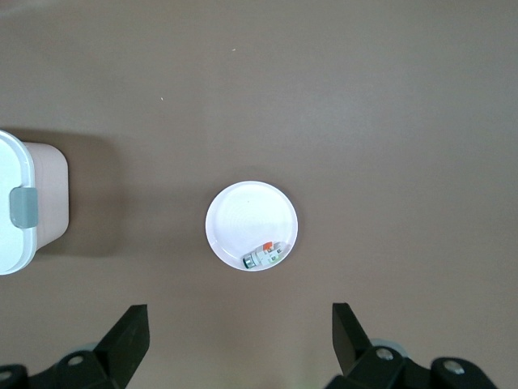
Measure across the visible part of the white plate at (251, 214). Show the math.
True span ~ 18.4 cm
Edge pixels: (205, 226), (297, 226)
Span in the image = 297 - 205 = 92 px
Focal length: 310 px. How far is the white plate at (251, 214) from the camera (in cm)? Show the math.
Distance from the camera = focal length * true span / span in the image = 310 * 18.4 / 92 = 62.0 cm
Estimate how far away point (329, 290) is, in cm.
65.8
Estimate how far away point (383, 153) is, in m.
0.612
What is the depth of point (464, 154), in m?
0.607
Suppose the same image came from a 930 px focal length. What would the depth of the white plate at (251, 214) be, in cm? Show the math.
Distance from the camera = focal length * true span / span in the image = 930 * 18.4 / 92 = 186.0 cm
